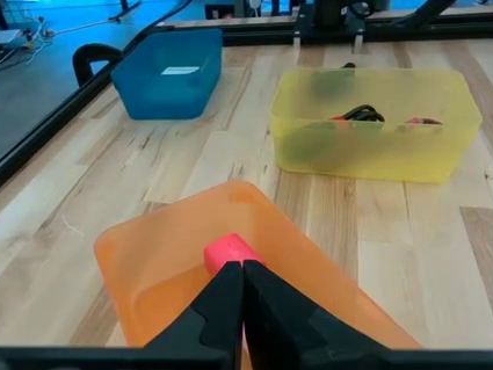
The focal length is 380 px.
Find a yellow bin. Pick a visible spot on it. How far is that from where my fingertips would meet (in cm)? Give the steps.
Where the fingertips would meet: pixel (246, 278), depth ≈ 11.0 cm
Yellow bin: pixel (396, 150), depth ≈ 35.1 cm
Ahead = object depth - fingertip depth = 35.1 - 11.0 = 24.1 cm
Right of the fingertips ≈ 16.3 cm
Down from the fingertips ≈ -7.8 cm
Straight-line distance = √(ahead² + right² + down²) = √(24.1² + 16.3² + (-7.8)²) = 30.1 cm
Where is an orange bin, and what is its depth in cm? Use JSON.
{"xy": [151, 247], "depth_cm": 29.4}
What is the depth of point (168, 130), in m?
0.51
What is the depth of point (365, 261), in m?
0.30
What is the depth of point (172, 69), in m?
0.65
